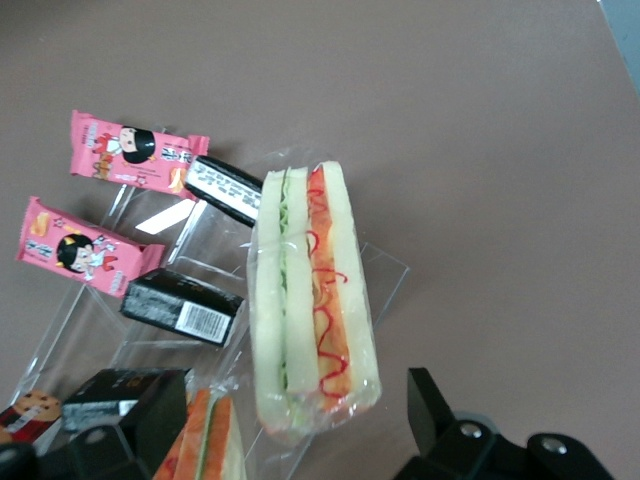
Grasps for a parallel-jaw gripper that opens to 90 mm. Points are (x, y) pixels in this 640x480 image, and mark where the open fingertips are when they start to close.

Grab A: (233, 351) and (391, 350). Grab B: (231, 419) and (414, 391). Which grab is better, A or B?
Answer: A

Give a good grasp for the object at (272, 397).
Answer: [[222, 318], [397, 316]]

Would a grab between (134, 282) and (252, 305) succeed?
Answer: No

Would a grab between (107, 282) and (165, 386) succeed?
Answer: No

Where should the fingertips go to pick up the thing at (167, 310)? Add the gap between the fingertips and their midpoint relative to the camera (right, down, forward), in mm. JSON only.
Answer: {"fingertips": [[163, 256], [220, 349]], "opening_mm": 81, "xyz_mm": [-98, 47, 286]}

